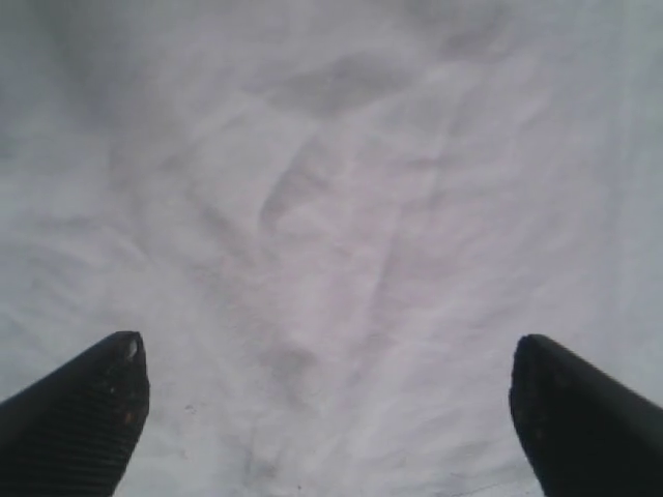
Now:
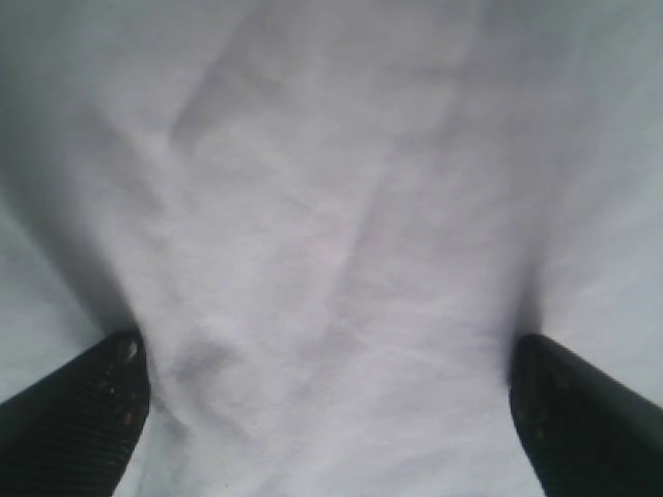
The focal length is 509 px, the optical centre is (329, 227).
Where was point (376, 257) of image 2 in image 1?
[397, 281]
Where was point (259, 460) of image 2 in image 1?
[329, 430]
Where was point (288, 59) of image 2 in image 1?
[331, 164]
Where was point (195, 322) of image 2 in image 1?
[280, 337]
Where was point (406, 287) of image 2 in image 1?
[419, 299]
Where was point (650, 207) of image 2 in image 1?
[572, 231]
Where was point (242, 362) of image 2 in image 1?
[313, 362]
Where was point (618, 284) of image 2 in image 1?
[559, 283]
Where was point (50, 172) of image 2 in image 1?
[184, 249]
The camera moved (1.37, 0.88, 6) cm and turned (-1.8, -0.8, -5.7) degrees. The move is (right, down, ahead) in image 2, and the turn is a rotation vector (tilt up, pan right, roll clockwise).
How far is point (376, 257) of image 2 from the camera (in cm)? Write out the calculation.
In image 1: (397, 281)
Lens distortion: small
Without the rotation = (397, 281) rotated by (1.8, 0.8, 5.7) degrees = (399, 272)
Disparity in x = 399 - 376 = 23 px
Pixels from centre = 399 - 329 = 70 px
Depth = (focal length × move right - pixels from centre × move ahead) / disparity = (509 × 1.37 - 70 × 6) / 23 = (697.33 - 420) / 23 = 277.33 / 23 = 12.1 cm
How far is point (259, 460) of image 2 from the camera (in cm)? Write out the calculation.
In image 1: (329, 430)
Lens distortion: small
Without the rotation = (329, 430) rotated by (1.8, 0.8, 5.7) degrees = (317, 411)
Disparity in x = 317 - 259 = 58 px
Pixels from centre = 317 - 329 = -12 px
Depth = (focal length × move right - pixels from centre × move ahead) / disparity = (509 × 1.37 - (-12) × 6) / 58 = (697.33 - (-72)) / 58 = 769.33 / 58 = 13.3 cm
